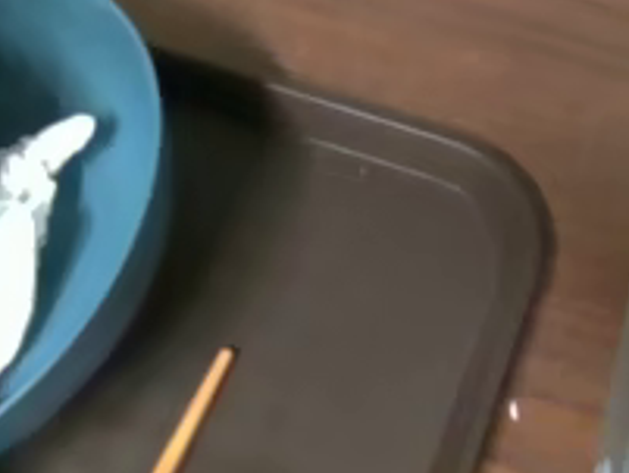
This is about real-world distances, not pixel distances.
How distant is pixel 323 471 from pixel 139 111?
5.69 inches

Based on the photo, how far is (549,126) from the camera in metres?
0.410

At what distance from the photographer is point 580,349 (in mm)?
368

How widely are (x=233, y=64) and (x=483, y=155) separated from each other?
117 mm

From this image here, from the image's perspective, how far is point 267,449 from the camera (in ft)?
1.186

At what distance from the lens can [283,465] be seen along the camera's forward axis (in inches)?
14.13

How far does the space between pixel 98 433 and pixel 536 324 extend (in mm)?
161

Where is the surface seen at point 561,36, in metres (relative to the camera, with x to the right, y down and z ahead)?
(0.108, -0.087, 0.429)

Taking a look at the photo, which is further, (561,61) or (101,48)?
(561,61)

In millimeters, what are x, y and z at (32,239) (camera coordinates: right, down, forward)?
(-100, 0, 373)

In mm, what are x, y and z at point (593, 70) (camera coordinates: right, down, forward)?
(119, -71, 420)

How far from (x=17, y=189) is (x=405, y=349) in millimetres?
153

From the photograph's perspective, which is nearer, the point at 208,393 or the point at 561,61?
the point at 208,393

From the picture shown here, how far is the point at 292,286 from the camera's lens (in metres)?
0.387

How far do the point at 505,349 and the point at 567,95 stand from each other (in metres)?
0.117

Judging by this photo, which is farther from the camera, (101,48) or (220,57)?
(220,57)

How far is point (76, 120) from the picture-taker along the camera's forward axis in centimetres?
39.1

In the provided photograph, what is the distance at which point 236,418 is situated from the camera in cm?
36.8

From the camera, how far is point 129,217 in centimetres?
37.6

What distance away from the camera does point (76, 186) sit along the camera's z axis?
395mm

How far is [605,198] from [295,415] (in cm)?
14.6
